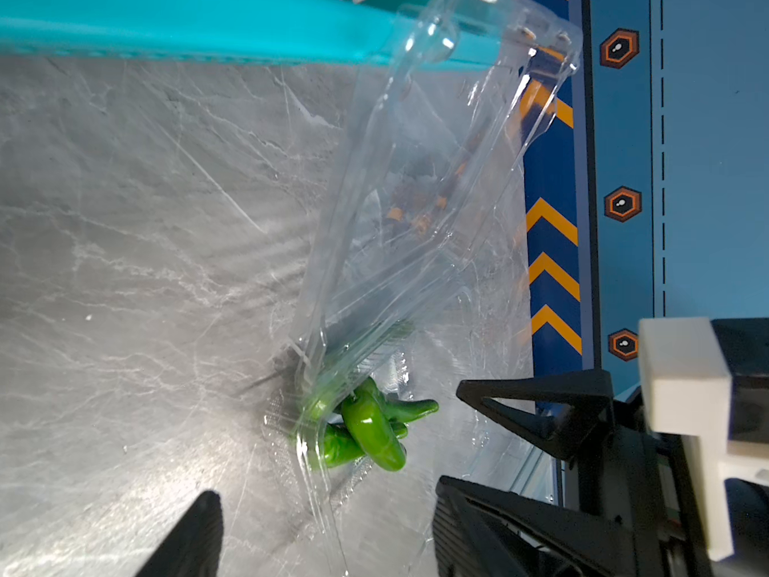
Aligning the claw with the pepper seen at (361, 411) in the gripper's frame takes 17 millimeters right and 74 millimeters down.
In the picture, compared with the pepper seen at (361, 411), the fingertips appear lower.
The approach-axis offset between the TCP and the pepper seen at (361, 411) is 112 millimeters.
